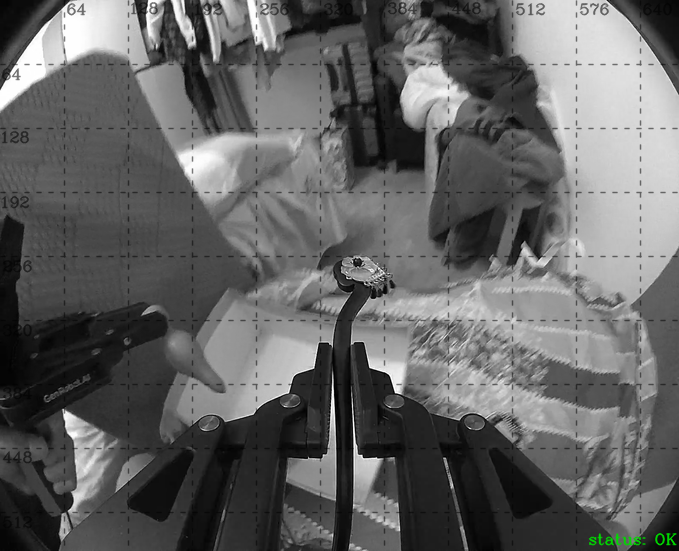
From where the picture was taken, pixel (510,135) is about 0.481 metres away.
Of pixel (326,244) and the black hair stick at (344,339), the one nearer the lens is the black hair stick at (344,339).
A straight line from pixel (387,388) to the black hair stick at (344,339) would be 0.038 metres long.
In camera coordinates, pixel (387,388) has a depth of 0.089 metres.
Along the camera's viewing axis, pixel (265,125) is 2.059 metres out.
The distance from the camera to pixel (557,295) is 0.310 metres.
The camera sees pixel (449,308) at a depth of 0.343 metres.
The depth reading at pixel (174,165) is 0.275 metres.
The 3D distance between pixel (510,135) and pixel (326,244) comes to 0.588 metres.
